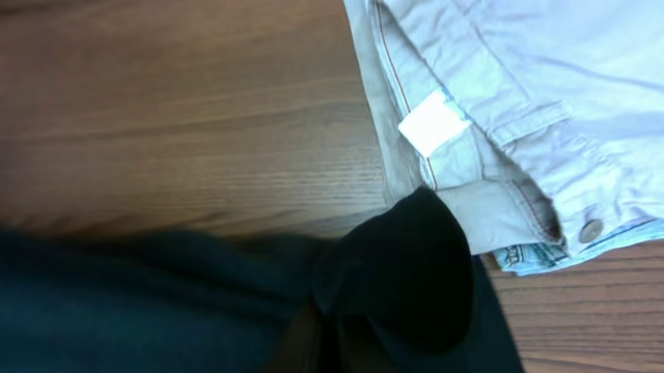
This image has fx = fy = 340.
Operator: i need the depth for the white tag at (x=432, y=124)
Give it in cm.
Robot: About 23.2 cm
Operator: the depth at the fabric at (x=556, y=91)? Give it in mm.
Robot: About 207 mm
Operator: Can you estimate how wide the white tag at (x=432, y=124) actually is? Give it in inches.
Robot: About 1.4 in
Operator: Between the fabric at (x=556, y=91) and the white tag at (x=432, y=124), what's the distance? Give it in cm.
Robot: About 7.6 cm
